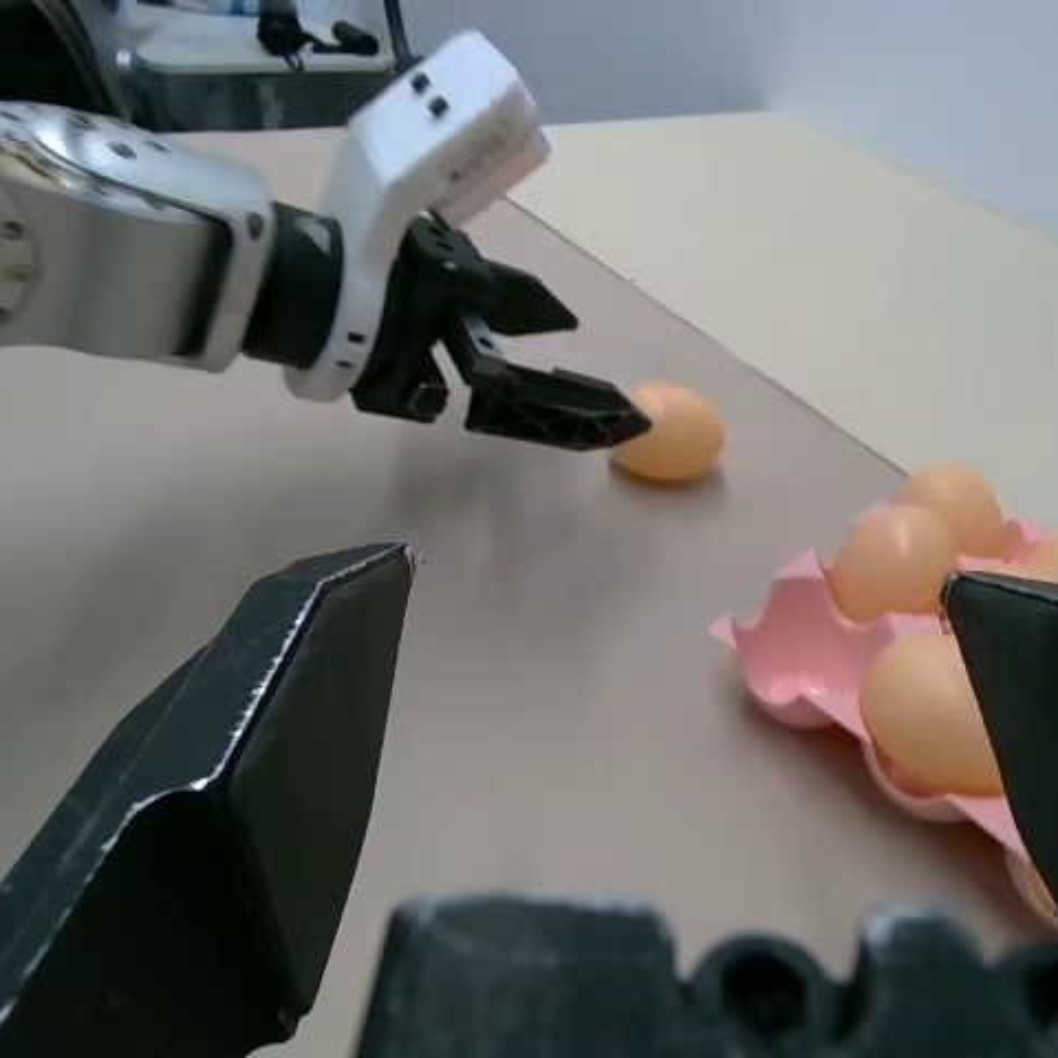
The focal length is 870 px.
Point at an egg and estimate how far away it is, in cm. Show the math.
Location: (668, 433)
Edges: (656, 484), (685, 389)
Apparent size = √((685 − 656)² + (484 − 389)²) = 99 px
Actual size ≈ 4.0 cm
Distance from the camera = focal length × actual size ÷ apparent size = 870 × 4.0 ÷ 99 = 35.2 cm
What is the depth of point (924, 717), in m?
0.239
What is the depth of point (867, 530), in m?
0.292
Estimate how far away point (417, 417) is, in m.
0.315
